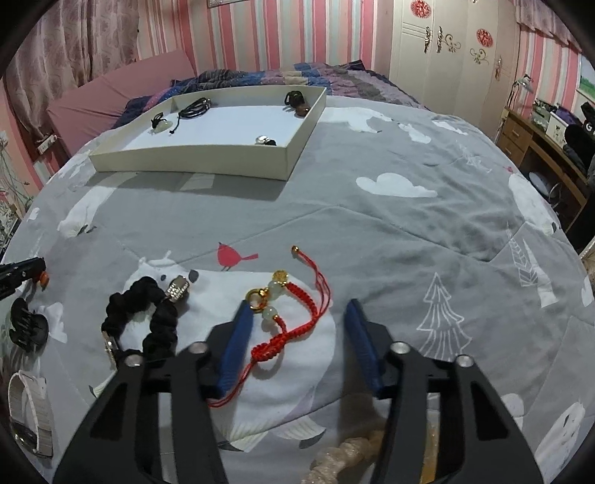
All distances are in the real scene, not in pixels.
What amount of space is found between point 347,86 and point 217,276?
4.966ft

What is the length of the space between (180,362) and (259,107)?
39.0 cm

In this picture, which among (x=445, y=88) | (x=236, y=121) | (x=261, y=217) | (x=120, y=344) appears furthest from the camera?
(x=445, y=88)

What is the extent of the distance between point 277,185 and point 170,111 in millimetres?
393

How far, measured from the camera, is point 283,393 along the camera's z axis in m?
0.098

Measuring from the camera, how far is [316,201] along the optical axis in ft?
0.600

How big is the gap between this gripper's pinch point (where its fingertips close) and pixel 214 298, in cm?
5.2

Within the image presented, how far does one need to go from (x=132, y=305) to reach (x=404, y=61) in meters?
2.471

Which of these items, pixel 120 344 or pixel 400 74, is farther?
pixel 400 74

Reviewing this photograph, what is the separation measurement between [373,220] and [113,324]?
7.92 inches

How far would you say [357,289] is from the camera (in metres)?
0.134

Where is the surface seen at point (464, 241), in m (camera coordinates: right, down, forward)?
(0.139, -0.003, 0.155)

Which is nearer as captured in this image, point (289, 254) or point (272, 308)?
point (272, 308)

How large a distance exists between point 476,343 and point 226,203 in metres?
0.217

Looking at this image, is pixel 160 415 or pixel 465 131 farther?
pixel 465 131

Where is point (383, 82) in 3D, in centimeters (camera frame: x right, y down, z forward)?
(71.6, -135.4, 145.9)

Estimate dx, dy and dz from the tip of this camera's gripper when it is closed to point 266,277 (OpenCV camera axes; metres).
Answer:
(-0.020, -0.016, 0.011)

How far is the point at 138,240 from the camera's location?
0.528 ft

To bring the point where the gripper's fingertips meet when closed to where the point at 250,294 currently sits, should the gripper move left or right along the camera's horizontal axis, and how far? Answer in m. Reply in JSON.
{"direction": "left", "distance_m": 0.030}

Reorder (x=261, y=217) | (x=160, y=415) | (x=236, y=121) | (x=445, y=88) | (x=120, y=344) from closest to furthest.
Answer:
(x=160, y=415) < (x=120, y=344) < (x=261, y=217) < (x=236, y=121) < (x=445, y=88)

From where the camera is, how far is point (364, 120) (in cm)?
29.2

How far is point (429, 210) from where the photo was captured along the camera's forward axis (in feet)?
0.580

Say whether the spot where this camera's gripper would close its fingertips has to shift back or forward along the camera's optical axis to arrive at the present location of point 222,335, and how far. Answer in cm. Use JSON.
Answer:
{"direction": "back", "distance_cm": 4.4}

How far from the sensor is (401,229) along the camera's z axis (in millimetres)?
163

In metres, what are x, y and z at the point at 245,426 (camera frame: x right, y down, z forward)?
(-0.026, 0.090, 0.086)

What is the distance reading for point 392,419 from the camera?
0.151 ft

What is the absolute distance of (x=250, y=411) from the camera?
3.58 inches
